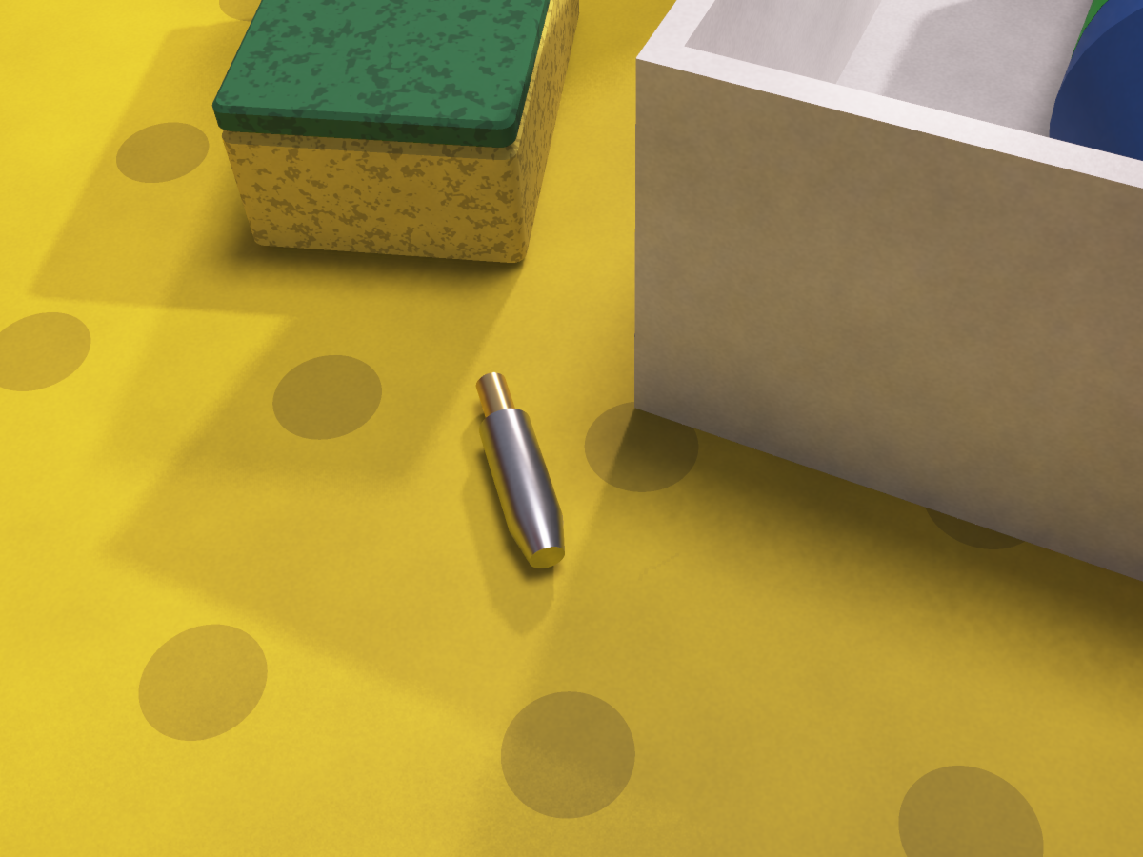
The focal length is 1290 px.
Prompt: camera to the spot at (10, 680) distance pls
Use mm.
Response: 203

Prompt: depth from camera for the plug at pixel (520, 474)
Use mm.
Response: 213

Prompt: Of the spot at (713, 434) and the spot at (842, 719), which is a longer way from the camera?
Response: spot at (713, 434)

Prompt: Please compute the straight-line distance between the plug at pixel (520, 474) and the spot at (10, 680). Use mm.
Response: 87

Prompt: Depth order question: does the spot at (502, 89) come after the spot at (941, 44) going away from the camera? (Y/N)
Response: N.

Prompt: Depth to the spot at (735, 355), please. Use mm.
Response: 209

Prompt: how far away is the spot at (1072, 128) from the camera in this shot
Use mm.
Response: 222

